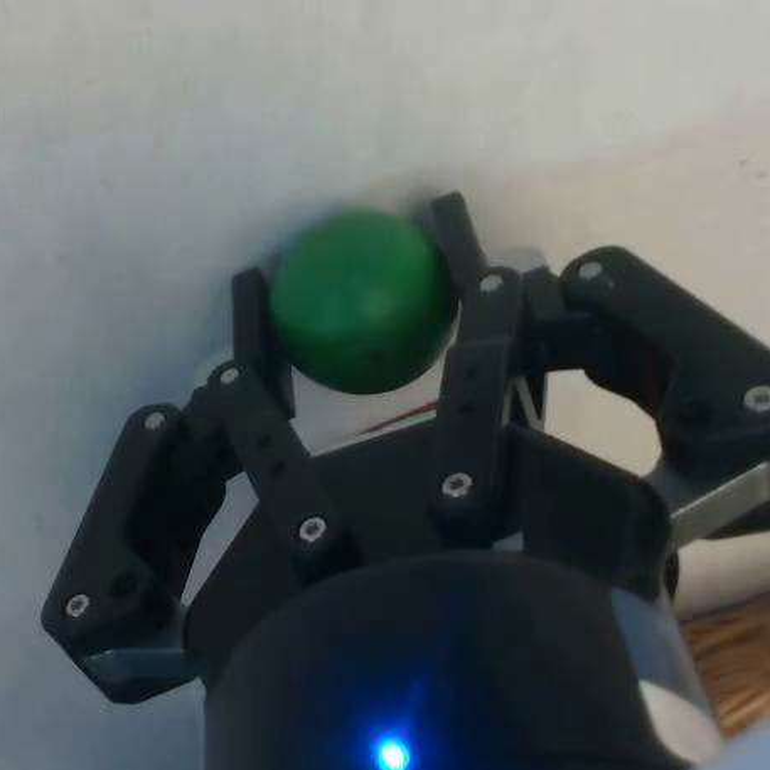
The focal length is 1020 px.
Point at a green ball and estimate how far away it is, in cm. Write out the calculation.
Location: (363, 299)
Opposite edges: (330, 215), (395, 389)
Span in pixels = √((395 − 330)² + (389 − 215)²) = 186 px
Real span ≈ 4.5 cm
Distance from the camera = focal length × real span ÷ span in pixels = 1020 × 4.5 ÷ 186 = 24.7 cm
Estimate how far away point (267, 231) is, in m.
0.258
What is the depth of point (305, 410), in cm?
29.3
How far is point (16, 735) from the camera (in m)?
0.378
